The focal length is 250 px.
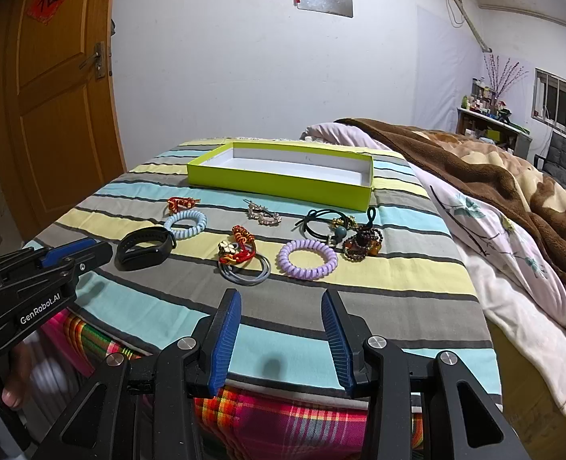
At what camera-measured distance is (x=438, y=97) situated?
1.635m

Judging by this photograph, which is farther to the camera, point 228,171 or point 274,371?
point 228,171

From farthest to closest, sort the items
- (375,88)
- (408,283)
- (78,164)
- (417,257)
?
1. (375,88)
2. (78,164)
3. (417,257)
4. (408,283)

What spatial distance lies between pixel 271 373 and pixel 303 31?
1.656 metres

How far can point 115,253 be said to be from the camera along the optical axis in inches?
9.01

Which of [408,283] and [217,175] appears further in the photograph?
[217,175]

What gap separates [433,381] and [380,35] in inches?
77.48

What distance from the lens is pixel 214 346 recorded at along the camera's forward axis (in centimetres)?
7.6

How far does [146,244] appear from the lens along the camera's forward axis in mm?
247

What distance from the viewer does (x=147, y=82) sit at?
3.519 feet

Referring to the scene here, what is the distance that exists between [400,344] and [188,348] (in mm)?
145

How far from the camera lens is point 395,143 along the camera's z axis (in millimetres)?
698

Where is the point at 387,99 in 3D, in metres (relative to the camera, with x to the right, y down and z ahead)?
(0.779, -0.975, 1.542)

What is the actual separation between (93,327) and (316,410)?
18.0cm

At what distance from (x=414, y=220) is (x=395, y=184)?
106mm

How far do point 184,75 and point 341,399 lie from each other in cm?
152.4

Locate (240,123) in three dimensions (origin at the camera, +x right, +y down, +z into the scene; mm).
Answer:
(-256, -645, 1384)

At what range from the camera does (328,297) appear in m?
0.109

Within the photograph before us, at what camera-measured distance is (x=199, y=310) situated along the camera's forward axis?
175 millimetres

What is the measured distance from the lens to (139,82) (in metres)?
1.054

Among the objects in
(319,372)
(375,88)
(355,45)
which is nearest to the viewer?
(319,372)

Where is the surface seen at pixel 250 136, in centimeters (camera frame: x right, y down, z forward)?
(-20.0, -57.8, 144.2)
